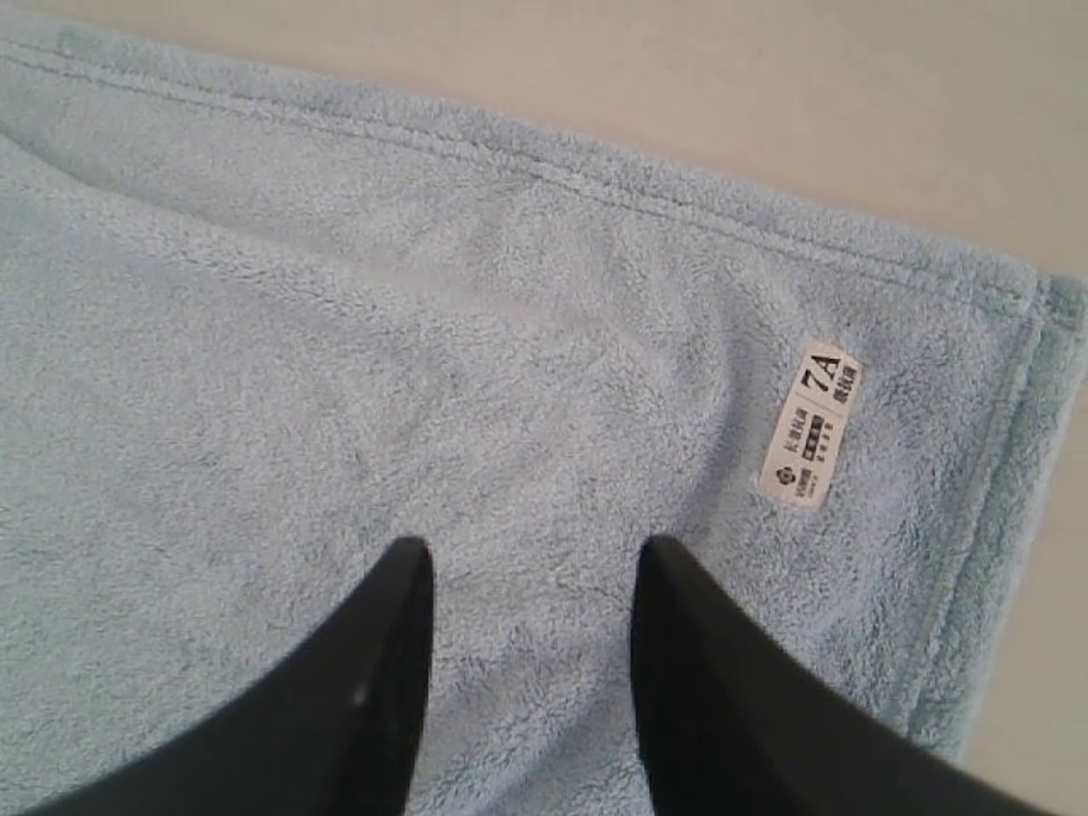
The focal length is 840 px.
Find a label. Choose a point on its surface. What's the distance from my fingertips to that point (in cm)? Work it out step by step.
Where the fingertips would meet: at (538, 597), depth ≈ 12.0 cm
Label: at (799, 468), depth ≈ 26.4 cm
Ahead = object depth - fingertip depth = 26.4 - 12.0 = 14.4 cm
Right of the fingertips ≈ 8.1 cm
Down from the fingertips ≈ -0.2 cm
Distance = sqrt(ahead^2 + right^2 + down^2) = sqrt(14.4^2 + 8.1^2 + (-0.2)^2) = 16.5 cm
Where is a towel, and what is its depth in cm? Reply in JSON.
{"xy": [323, 318], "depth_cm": 29.7}
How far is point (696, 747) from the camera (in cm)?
8.5
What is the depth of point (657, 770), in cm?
10.3
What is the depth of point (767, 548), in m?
0.257
